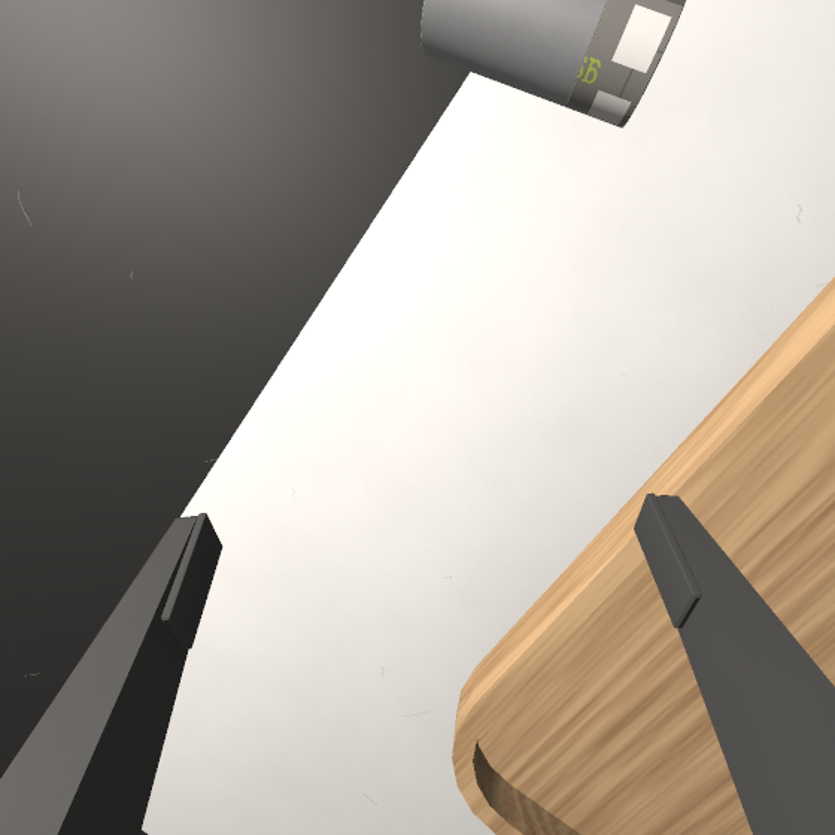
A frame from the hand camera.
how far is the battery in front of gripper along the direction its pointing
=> 77 mm
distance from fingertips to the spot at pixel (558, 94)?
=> 119 mm
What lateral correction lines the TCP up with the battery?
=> right by 34 mm
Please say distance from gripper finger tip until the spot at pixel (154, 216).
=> 149 mm
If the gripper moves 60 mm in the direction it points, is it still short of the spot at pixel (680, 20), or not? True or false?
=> true
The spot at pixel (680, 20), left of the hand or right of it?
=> right
